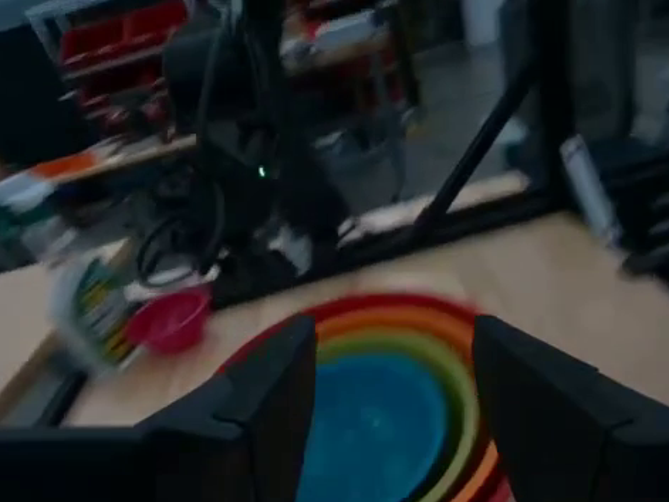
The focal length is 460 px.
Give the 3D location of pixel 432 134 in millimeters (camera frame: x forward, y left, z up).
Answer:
(3574, -772, 913)

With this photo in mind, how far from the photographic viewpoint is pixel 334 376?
16.03 inches

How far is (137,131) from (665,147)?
9.321 feet

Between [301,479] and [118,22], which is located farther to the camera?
[118,22]

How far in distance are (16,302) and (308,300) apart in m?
0.58

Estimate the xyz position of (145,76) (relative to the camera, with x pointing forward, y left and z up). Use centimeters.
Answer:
(372.6, 148.3, 137.8)

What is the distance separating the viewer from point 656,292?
0.47m

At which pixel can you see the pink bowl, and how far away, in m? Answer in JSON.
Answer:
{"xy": [169, 320], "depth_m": 0.675}

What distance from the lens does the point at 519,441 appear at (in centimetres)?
8.1

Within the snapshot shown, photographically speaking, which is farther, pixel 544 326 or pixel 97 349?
pixel 97 349

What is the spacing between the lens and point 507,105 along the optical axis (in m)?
0.61

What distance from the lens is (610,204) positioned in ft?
2.16

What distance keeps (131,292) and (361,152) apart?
274.4cm

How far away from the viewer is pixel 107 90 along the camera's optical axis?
3765 millimetres

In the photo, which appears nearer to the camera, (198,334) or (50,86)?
(198,334)

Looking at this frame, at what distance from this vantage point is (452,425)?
0.32m

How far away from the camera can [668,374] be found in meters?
0.38

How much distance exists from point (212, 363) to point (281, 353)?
21.85 inches

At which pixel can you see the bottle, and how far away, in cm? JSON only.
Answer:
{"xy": [84, 302], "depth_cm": 60.8}
